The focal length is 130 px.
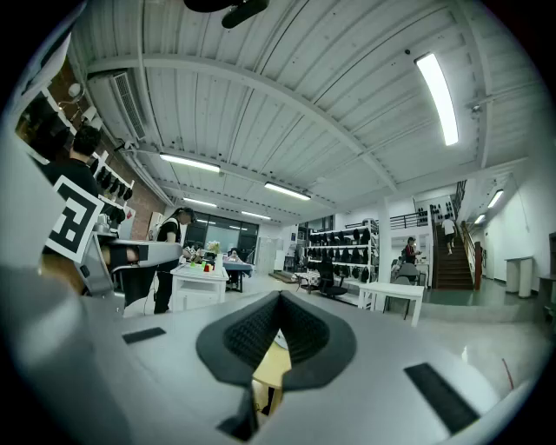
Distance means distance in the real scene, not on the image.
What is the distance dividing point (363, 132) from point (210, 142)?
264.1 cm

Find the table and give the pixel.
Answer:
(271, 366)

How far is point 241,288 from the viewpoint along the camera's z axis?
3190 millimetres

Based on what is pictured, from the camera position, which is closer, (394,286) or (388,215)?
(394,286)

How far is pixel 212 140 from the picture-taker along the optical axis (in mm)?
2036

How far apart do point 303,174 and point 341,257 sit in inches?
88.31

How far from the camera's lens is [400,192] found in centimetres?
241.1

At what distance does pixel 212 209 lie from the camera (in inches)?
202.60

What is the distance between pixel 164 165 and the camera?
269.5 centimetres

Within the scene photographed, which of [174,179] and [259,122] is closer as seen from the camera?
[259,122]

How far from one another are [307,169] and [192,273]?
8.999 feet

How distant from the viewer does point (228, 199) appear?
451.0 cm

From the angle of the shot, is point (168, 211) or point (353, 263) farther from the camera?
point (168, 211)

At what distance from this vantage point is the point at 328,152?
2.111m

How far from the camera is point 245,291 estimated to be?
10.827 ft

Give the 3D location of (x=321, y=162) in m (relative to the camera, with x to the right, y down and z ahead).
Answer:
(0.832, -1.292, 2.396)

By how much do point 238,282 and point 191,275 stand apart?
2.562 metres

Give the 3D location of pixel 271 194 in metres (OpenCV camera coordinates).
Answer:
(-0.270, -1.038, 4.084)
